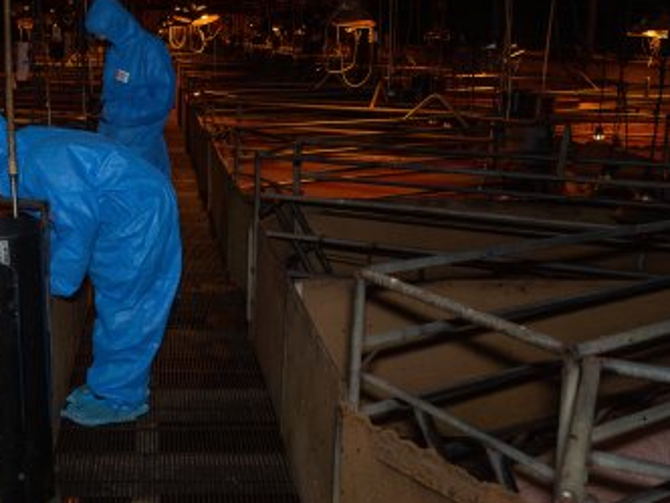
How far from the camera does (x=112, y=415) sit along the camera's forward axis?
4573 mm

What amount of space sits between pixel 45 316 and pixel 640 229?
105 inches

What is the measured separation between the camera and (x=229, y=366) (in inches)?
217

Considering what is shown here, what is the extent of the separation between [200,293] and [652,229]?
409 centimetres

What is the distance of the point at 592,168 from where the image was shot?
10622mm

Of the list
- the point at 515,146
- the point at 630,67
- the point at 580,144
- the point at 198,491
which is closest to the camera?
the point at 198,491

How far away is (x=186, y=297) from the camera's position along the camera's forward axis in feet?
22.3

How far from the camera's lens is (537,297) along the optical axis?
4.94 metres

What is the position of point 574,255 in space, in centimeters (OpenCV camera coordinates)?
(198, 2, 719)

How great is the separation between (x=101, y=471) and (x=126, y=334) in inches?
30.7

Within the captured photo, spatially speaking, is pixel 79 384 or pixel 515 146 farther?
pixel 515 146

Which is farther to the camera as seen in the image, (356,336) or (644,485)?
(644,485)

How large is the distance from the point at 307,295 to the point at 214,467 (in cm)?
107

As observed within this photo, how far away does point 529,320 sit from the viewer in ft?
17.0

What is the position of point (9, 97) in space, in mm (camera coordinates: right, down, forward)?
(-1446, -681, 3317)

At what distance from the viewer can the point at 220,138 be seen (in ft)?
31.1

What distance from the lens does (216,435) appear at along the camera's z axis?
4.60m

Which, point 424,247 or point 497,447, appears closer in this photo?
point 497,447

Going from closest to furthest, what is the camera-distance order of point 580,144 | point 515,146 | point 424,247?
point 424,247, point 515,146, point 580,144

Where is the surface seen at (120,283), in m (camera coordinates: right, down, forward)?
(-1.23, 0.19, 4.41)

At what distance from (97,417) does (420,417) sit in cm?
215

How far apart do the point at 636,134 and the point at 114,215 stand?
11482 mm

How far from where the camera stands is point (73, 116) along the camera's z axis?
8877 millimetres
